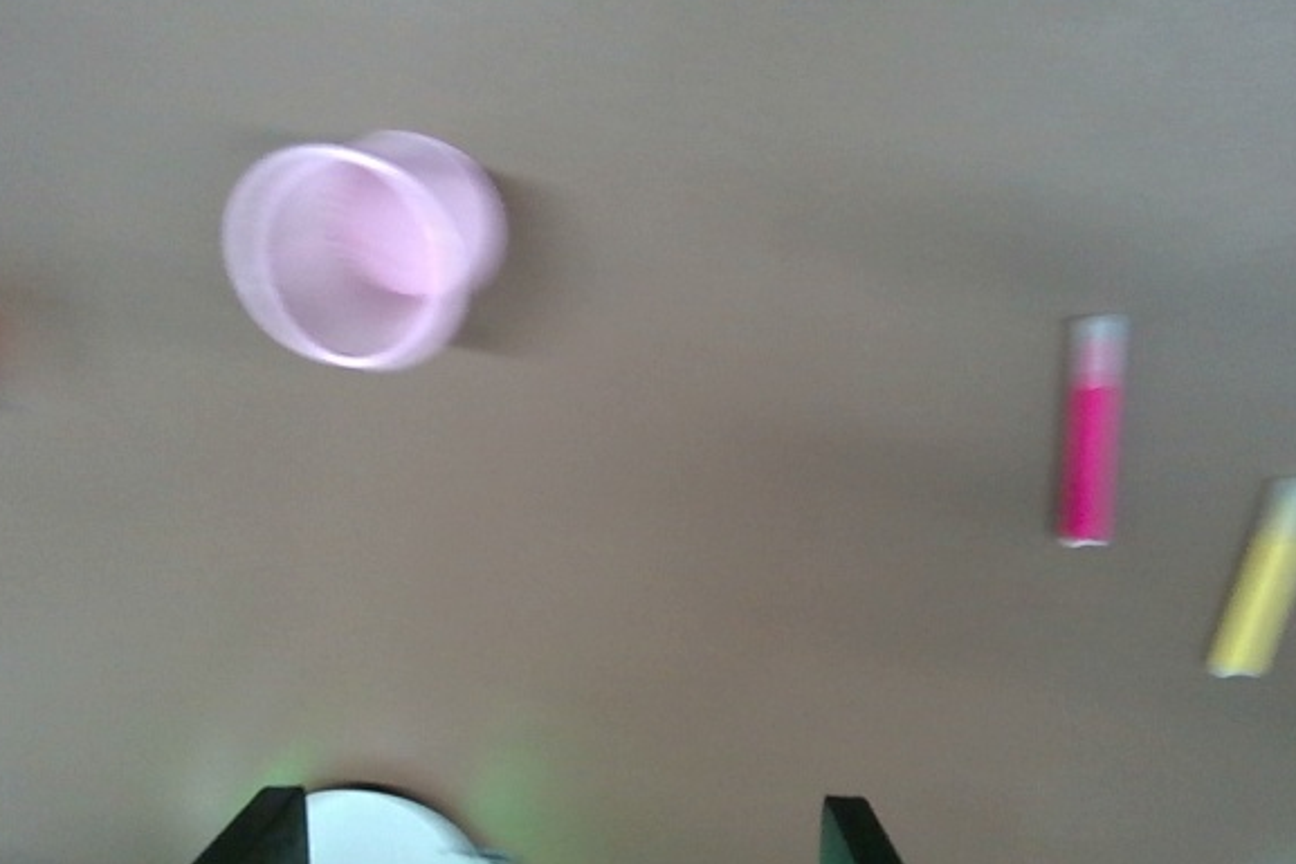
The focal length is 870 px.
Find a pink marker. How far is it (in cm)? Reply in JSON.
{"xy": [1099, 335], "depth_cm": 43.7}
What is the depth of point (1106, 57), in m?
0.380
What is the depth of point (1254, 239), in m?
0.411
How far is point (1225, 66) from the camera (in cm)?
37.8
